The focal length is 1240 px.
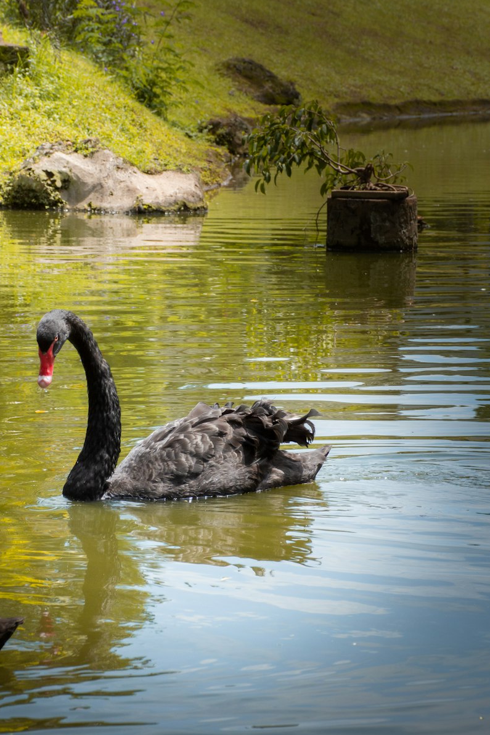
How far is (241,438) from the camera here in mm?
5594

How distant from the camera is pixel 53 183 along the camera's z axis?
1695 cm

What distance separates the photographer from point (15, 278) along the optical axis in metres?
11.4

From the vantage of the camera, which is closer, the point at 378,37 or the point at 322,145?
the point at 322,145

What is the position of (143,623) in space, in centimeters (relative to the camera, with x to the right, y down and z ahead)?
(-35, 88, 425)

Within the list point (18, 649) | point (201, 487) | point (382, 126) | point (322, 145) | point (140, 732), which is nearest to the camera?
point (140, 732)

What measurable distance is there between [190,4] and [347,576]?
69.6ft

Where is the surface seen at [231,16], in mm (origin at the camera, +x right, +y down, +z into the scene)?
(-403, -10422, 36851)

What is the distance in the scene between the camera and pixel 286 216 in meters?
16.5

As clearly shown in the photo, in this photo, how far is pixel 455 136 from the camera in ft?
94.1

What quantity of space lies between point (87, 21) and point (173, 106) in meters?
2.31

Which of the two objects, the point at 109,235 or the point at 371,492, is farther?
the point at 109,235

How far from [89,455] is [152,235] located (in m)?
9.30

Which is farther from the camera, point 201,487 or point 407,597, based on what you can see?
point 201,487

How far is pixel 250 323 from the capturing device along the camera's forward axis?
945 centimetres

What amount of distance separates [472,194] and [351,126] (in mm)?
13368

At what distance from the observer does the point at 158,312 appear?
9.79 meters

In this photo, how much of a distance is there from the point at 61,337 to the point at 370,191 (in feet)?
26.6

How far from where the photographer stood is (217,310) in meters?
9.94

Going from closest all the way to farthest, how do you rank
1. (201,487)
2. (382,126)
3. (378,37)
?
1. (201,487)
2. (382,126)
3. (378,37)

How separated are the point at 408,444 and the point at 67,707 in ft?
10.2

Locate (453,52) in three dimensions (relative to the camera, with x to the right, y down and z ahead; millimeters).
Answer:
(6655, -10084, 39837)

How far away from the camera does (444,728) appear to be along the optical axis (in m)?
3.41
